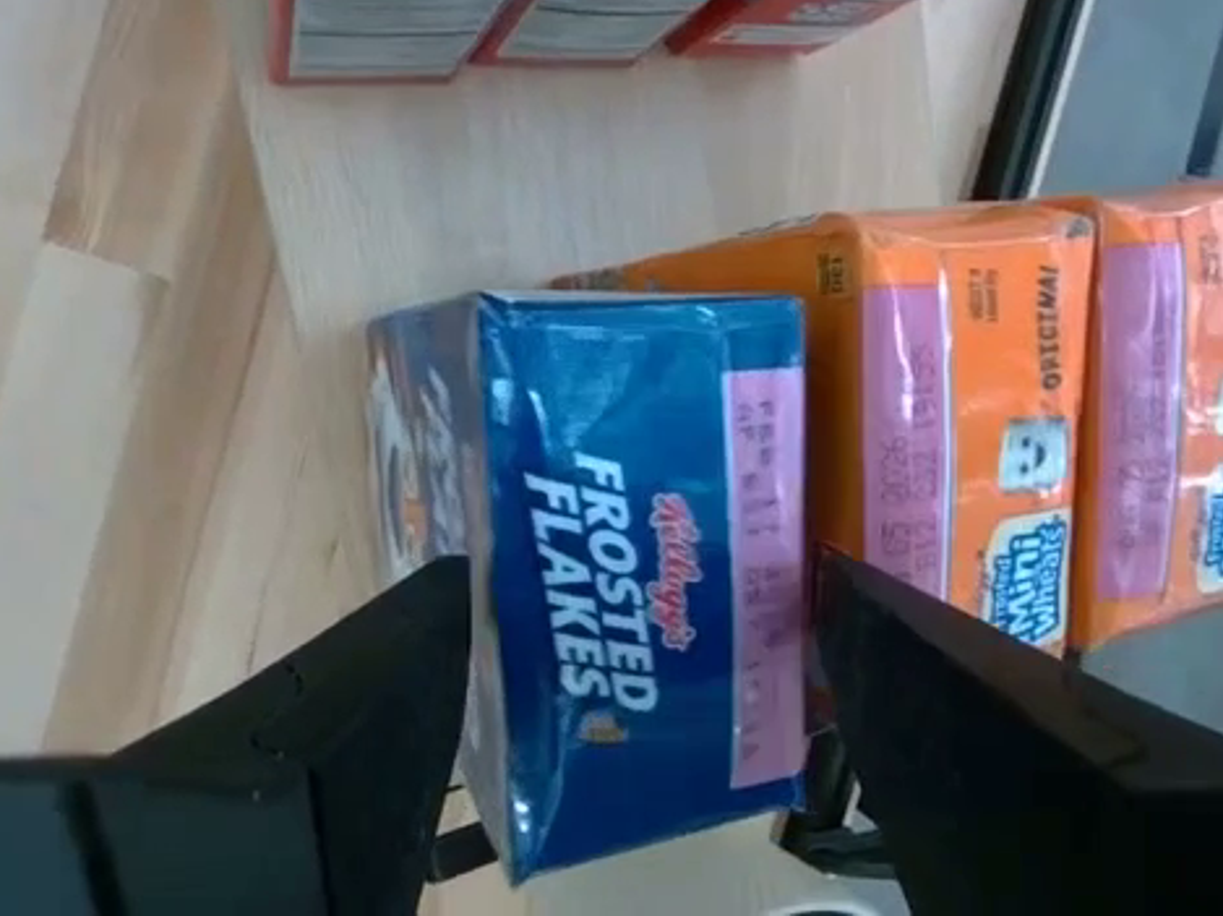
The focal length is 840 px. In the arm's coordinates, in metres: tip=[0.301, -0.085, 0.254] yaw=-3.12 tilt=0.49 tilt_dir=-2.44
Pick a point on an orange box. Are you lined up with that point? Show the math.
Orange box: pixel (1172, 554)
Spot straight below the gripper: (646, 594)
Gap right in the image: about 0.075 m
Gap up in the image: about 0.003 m
Image right, in the arm's axes = (cos(yaw), sin(yaw)) = (cos(-3.12), sin(-3.12)) = (-1.000, -0.022)
Image up, in the arm's axes = (-sin(yaw), cos(yaw)) = (0.022, -1.000)
Move = gap right * image right + gap up * image up = 0.075 * (-1.000, -0.022) + 0.003 * (0.022, -1.000) = (-0.075, -0.005) m
Target = tip + move = (0.301, -0.085) + (-0.075, -0.005) = (0.226, -0.090) m
Distance to move = sqrt((-0.075)^2 + (-0.005)^2) = 0.075 m
Lined up (within 0.02 m)? 0.075 >= 0.02, so no
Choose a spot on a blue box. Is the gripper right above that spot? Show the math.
Blue box: pixel (588, 416)
Spot straight below the gripper: (646, 594)
Gap right in the image: about -0.013 m
Gap up in the image: about 0.023 m
Image right, in the arm's axes = (cos(yaw), sin(yaw)) = (cos(-3.12), sin(-3.12)) = (-1.000, -0.022)
Image up, in the arm's axes = (-sin(yaw), cos(yaw)) = (0.022, -1.000)
Move = gap right * image right + gap up * image up = -0.013 * (-1.000, -0.022) + 0.023 * (0.022, -1.000) = (0.014, -0.023) m
Target = tip + move = (0.301, -0.085) + (0.014, -0.023) = (0.315, -0.108) m
Distance to move = sqrt(0.014^2 + (-0.023)^2) = 0.027 m
Lined up (within 0.02 m)? 0.027 >= 0.02, so no
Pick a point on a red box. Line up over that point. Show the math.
Red box: pixel (812, 16)
Spot straight below the gripper: (646, 594)
Gap right in the image: about 0.080 m
Gap up in the image: about 0.115 m
Image right, in the arm's axes = (cos(yaw), sin(yaw)) = (cos(-3.12), sin(-3.12)) = (-1.000, -0.022)
Image up, in the arm's axes = (-sin(yaw), cos(yaw)) = (0.022, -1.000)
Move = gap right * image right + gap up * image up = 0.080 * (-1.000, -0.022) + 0.115 * (0.022, -1.000) = (-0.077, -0.117) m
Target = tip + move = (0.301, -0.085) + (-0.077, -0.117) = (0.224, -0.202) m
Distance to move = sqrt((-0.077)^2 + (-0.117)^2) = 0.140 m
Already lined up (within 0.02 m)? 0.140 >= 0.02, so no
